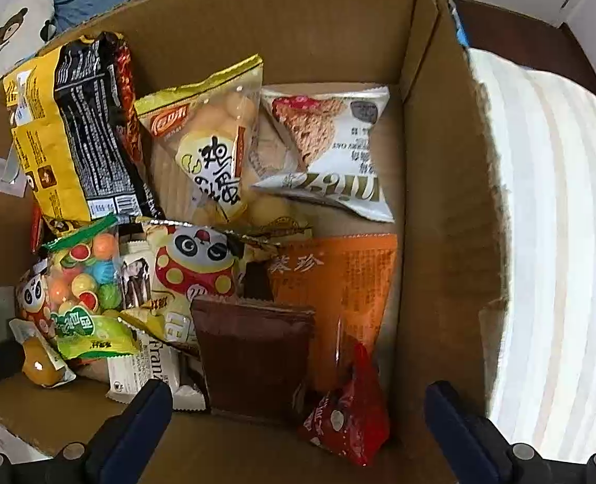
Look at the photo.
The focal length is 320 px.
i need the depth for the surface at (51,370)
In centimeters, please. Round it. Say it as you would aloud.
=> sixteen centimetres
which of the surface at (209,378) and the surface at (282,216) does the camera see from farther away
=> the surface at (282,216)
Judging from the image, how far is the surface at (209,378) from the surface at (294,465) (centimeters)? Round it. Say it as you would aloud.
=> six centimetres
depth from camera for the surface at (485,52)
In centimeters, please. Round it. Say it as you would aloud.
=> twenty centimetres
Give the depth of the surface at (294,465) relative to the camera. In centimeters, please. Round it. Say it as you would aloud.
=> twelve centimetres
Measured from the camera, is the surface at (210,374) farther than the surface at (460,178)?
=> yes
